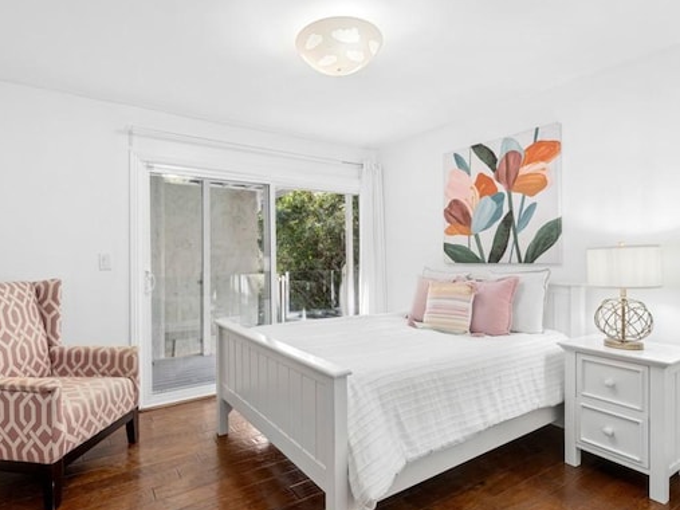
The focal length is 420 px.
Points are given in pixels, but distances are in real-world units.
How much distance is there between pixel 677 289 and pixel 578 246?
589mm

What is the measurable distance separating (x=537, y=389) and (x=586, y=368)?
0.29 metres

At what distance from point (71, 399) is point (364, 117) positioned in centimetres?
286

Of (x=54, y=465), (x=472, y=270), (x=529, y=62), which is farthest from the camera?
(x=472, y=270)

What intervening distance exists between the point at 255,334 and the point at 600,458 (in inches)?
83.4

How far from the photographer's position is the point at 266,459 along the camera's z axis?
2.40 m

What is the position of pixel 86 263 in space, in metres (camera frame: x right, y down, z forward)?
(-1.84, 0.06, 2.94)

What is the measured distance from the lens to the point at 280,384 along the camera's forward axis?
2.08 meters

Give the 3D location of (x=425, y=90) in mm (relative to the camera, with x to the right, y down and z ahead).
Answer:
(600, -1161, 3024)

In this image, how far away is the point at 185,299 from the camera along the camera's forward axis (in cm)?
352

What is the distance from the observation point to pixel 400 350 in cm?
227

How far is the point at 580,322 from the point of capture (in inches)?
112

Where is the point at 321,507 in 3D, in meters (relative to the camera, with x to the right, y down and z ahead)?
(-0.09, 1.18, 1.95)

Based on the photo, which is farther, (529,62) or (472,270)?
(472,270)

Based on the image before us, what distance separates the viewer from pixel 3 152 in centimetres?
265

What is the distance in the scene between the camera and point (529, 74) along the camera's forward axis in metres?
2.80

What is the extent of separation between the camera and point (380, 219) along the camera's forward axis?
176 inches

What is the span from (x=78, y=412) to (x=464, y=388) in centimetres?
190

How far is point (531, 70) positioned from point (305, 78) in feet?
4.72

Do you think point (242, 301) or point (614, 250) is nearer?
point (614, 250)

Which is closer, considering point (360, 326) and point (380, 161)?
point (360, 326)

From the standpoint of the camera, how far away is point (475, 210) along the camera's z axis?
354 centimetres

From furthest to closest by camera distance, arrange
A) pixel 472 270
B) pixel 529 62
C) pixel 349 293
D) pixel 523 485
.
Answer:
pixel 349 293 → pixel 472 270 → pixel 529 62 → pixel 523 485
